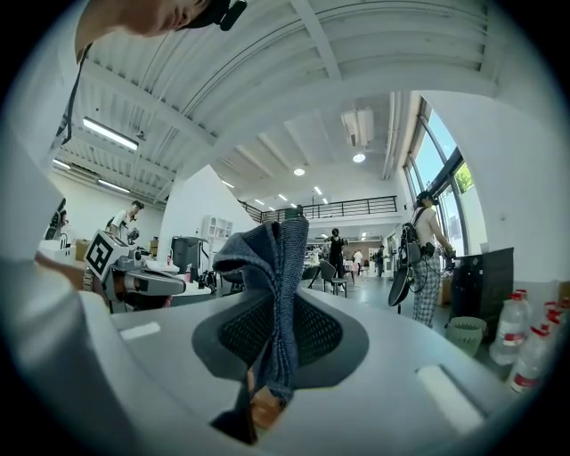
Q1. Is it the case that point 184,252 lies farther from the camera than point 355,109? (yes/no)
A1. no

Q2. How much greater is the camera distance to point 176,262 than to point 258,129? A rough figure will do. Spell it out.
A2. eighty-five centimetres

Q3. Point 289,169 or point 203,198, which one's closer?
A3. point 203,198

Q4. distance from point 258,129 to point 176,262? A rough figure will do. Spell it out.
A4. two hundred ninety-six centimetres

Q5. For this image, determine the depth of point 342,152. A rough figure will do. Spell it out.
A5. five hundred ninety-six centimetres

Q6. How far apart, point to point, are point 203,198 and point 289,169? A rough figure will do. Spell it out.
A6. five hundred ninety-nine centimetres

